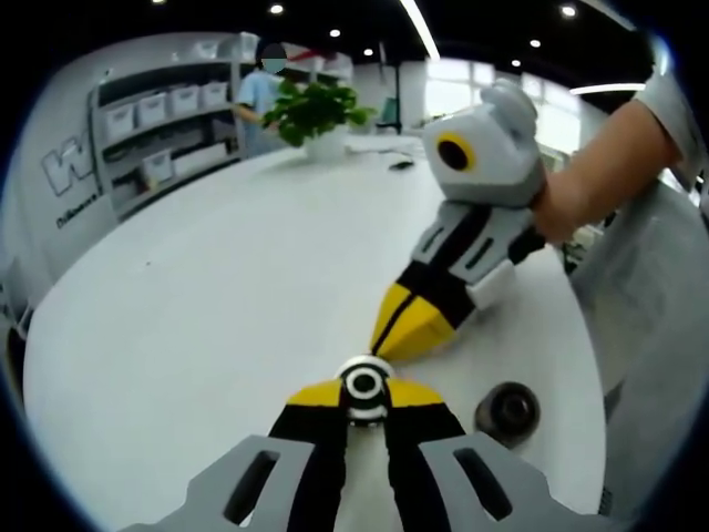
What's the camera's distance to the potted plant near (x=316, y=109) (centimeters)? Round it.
Estimated at 58 cm.
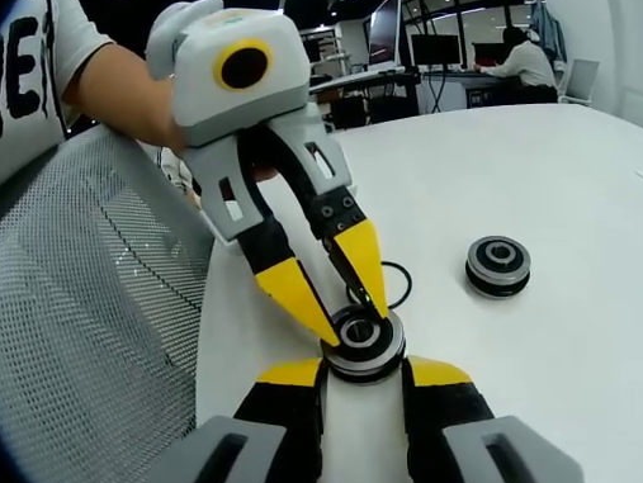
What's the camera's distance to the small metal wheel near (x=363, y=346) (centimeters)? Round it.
Estimated at 12 cm.
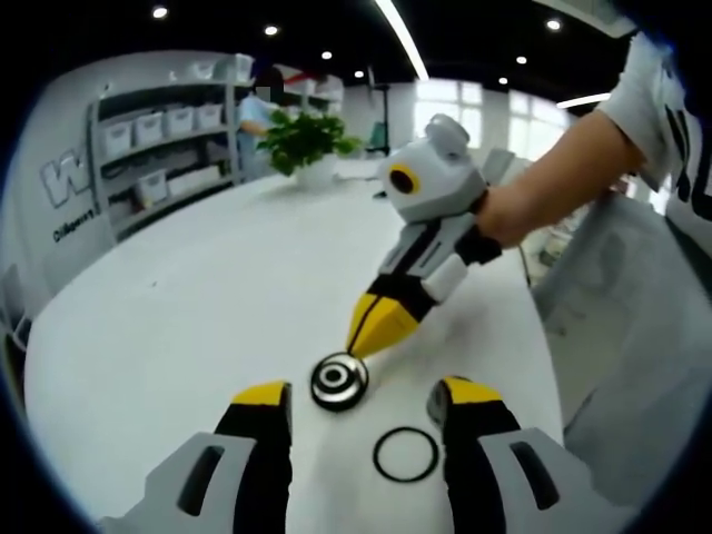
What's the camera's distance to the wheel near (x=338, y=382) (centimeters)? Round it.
Estimated at 16 cm.
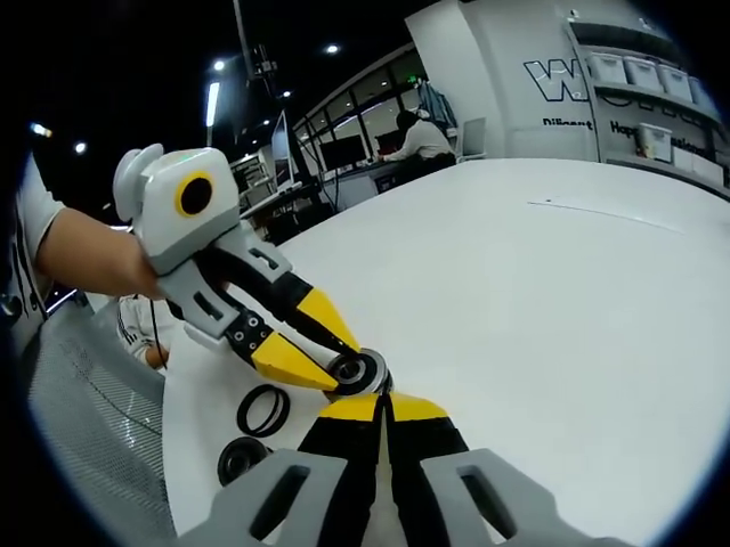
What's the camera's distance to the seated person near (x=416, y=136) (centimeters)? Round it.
Estimated at 156 cm.
